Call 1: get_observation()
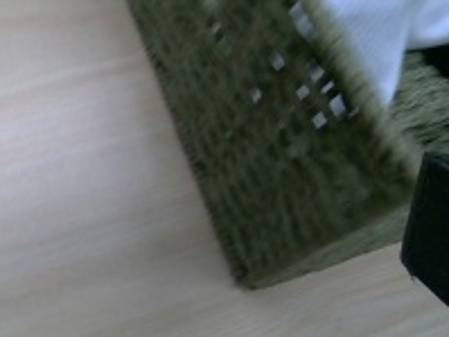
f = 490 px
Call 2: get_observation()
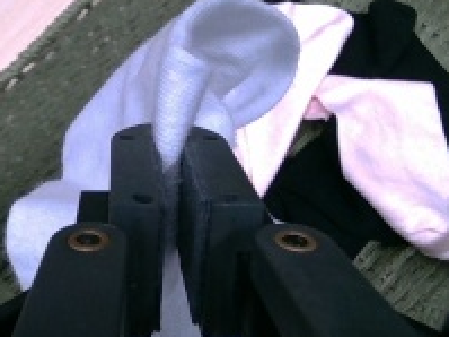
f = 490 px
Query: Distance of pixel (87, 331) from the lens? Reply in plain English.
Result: Approximately 56 mm.
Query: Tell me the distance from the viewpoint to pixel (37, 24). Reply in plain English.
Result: Approximately 365 mm.
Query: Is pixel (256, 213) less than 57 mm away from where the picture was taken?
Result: no
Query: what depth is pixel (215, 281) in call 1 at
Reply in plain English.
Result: It's about 217 mm away.
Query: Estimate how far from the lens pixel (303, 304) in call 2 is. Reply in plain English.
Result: 64 mm, roughly.
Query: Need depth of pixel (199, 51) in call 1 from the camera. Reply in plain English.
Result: I'd say 196 mm.
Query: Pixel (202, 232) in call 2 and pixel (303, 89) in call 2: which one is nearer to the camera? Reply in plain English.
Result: Pixel (202, 232) in call 2 is in front.
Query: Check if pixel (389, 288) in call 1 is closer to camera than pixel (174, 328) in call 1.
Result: no
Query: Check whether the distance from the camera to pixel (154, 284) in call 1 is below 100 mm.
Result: no
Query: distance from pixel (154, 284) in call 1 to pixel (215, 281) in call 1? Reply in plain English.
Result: Somewhere around 27 mm.
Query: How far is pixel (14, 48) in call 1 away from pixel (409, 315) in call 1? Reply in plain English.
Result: My estimate is 224 mm.
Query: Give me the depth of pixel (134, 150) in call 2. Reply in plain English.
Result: The camera is 102 mm from pixel (134, 150) in call 2.
